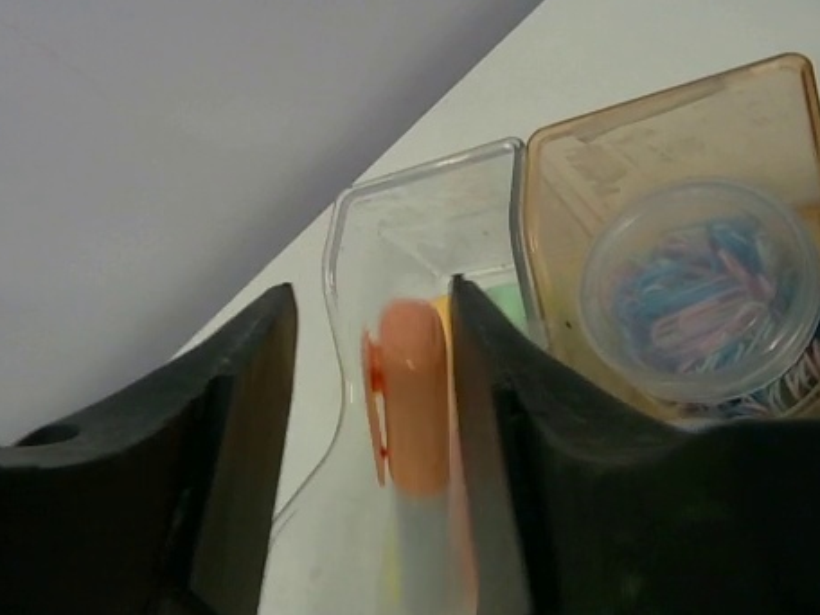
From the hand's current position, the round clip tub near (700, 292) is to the right.
